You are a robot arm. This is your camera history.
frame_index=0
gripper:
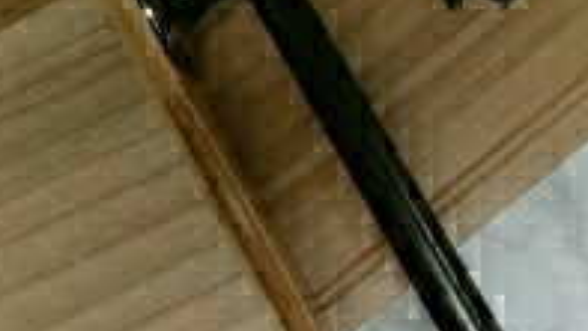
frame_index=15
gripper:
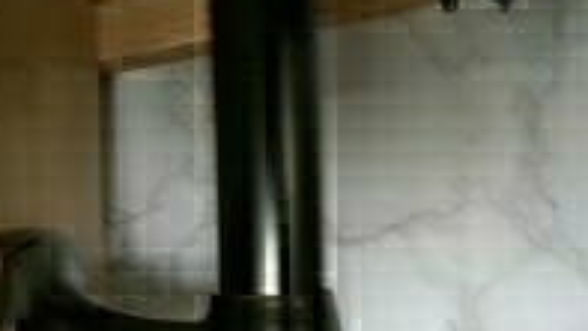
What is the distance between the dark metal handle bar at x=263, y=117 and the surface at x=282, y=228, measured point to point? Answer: Roughly 22 mm in a straight line.
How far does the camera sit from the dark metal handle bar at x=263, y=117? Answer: Roughly 179 mm from the viewpoint.
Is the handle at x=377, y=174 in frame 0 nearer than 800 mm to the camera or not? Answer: yep
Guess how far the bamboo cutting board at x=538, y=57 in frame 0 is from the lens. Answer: About 433 mm from the camera.
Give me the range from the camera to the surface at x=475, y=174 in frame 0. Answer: Estimated at 430 mm.
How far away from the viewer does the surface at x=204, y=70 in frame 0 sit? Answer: Around 445 mm.
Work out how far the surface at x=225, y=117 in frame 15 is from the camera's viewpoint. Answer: Approximately 182 mm.
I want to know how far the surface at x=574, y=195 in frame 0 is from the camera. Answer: About 431 mm.
